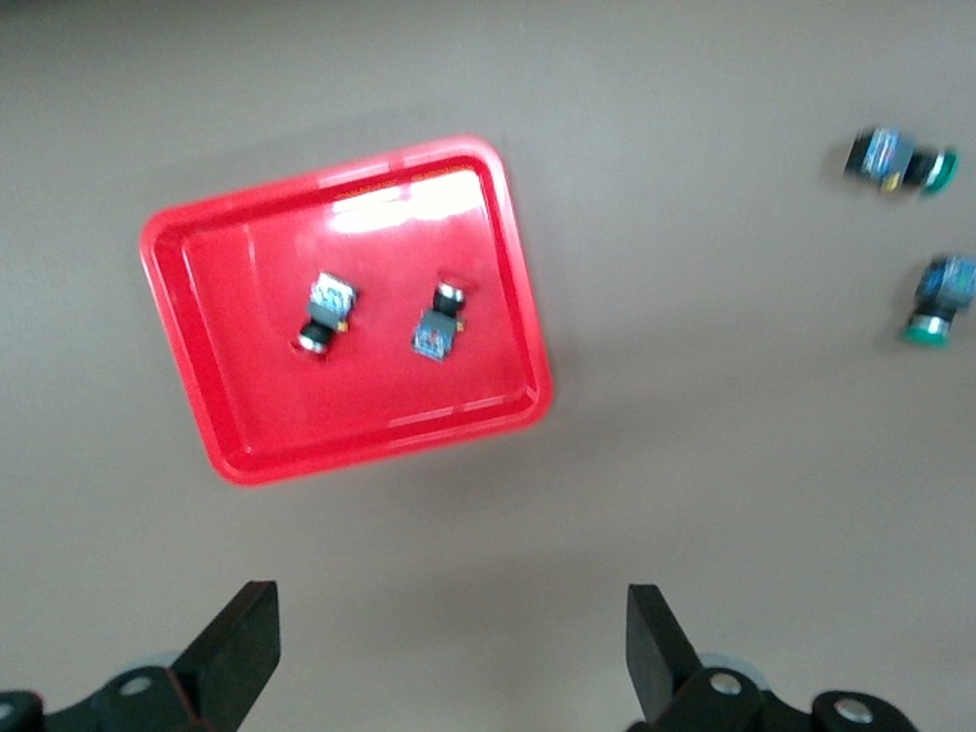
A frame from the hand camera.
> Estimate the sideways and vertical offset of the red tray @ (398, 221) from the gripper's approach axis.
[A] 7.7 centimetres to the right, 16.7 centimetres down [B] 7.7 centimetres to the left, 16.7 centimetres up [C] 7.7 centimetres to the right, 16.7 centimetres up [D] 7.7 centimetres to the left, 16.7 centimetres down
B
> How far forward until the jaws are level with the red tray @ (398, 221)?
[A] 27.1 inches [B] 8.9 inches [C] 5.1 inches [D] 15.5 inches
D
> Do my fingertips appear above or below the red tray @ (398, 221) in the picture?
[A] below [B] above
A
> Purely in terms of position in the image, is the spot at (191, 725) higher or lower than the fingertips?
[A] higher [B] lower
B
